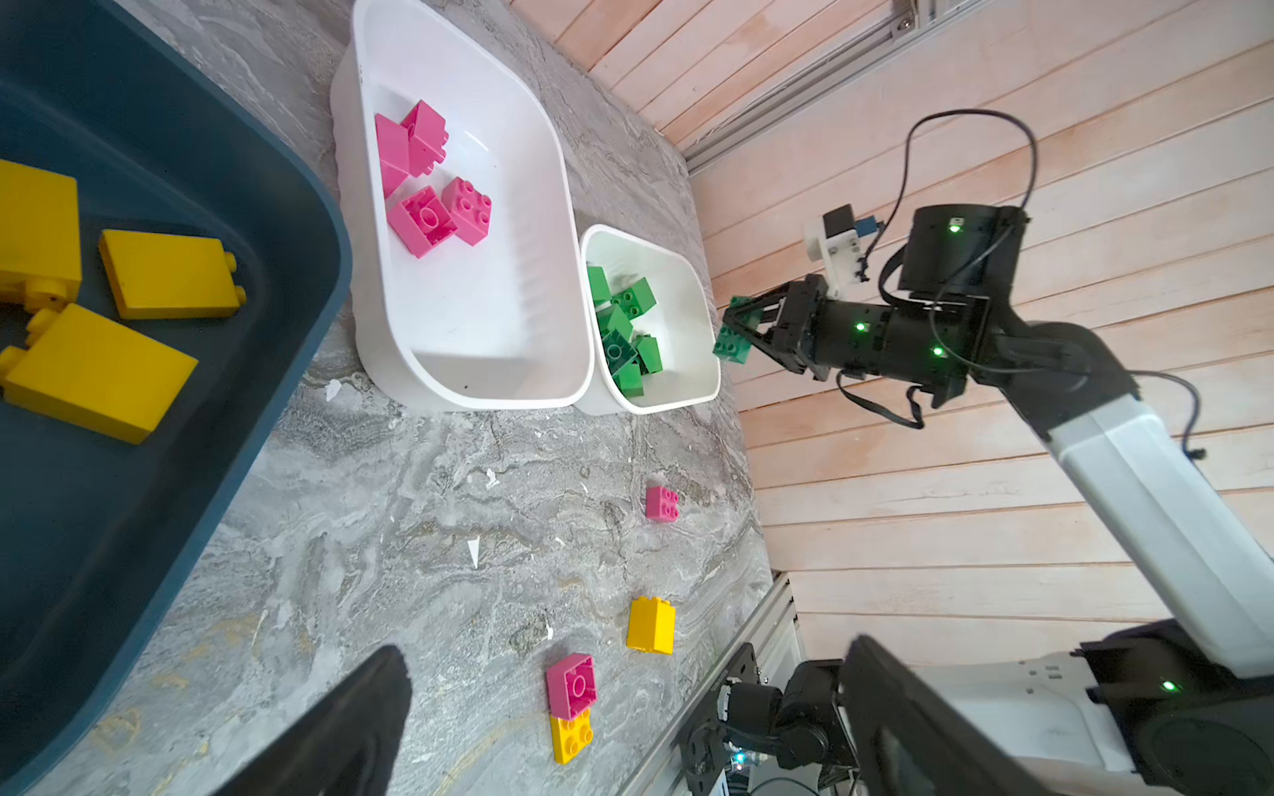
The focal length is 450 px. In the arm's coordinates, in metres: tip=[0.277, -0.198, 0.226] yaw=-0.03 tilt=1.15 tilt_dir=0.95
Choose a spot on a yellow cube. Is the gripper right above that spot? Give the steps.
Yellow cube: pixel (166, 272)
Going straight down, the gripper lands at: (272, 639)
Offset right in the picture: about -0.081 m
Offset up in the picture: about 0.142 m
Picture right, in the arm's axes = (cos(yaw), sin(yaw)) = (cos(-0.03), sin(-0.03)) = (1.000, -0.030)
Picture up, in the arm's axes = (-sin(yaw), cos(yaw)) = (0.030, 1.000)
Move = offset right * picture right + offset up * picture up = -0.081 * (1.000, -0.030) + 0.142 * (0.030, 1.000) = (-0.077, 0.144) m
Target = tip + move = (0.277, -0.198) + (-0.077, 0.144) = (0.200, -0.054) m
Length of the move = sqrt((-0.077)^2 + 0.144^2) = 0.163 m
Lined up (within 0.02 m)? 0.163 >= 0.02, so no
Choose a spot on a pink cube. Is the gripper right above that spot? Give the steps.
Pink cube: pixel (572, 686)
Going straight down, the gripper lands at: (272, 639)
Offset right in the picture: about 0.191 m
Offset up in the picture: about -0.038 m
Picture right, in the arm's axes = (cos(yaw), sin(yaw)) = (cos(-0.03), sin(-0.03)) = (1.000, -0.030)
Picture up, in the arm's axes = (-sin(yaw), cos(yaw)) = (0.030, 1.000)
Move = offset right * picture right + offset up * picture up = 0.191 * (1.000, -0.030) + (-0.038) * (0.030, 1.000) = (0.190, -0.044) m
Target = tip + move = (0.277, -0.198) + (0.190, -0.044) = (0.467, -0.242) m
Length of the move = sqrt(0.190^2 + (-0.044)^2) = 0.195 m
Lined up (within 0.02 m)? 0.195 >= 0.02, so no
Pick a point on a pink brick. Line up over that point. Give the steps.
Pink brick: pixel (422, 222)
Going straight down, the gripper lands at: (272, 639)
Offset right in the picture: about 0.016 m
Offset up in the picture: about 0.235 m
Picture right, in the arm's axes = (cos(yaw), sin(yaw)) = (cos(-0.03), sin(-0.03)) = (1.000, -0.030)
Picture up, in the arm's axes = (-sin(yaw), cos(yaw)) = (0.030, 1.000)
Move = offset right * picture right + offset up * picture up = 0.016 * (1.000, -0.030) + 0.235 * (0.030, 1.000) = (0.023, 0.235) m
Target = tip + move = (0.277, -0.198) + (0.023, 0.235) = (0.300, 0.037) m
Length of the move = sqrt(0.023^2 + 0.235^2) = 0.236 m
Lined up before the move (within 0.02 m)? 0.236 >= 0.02, so no
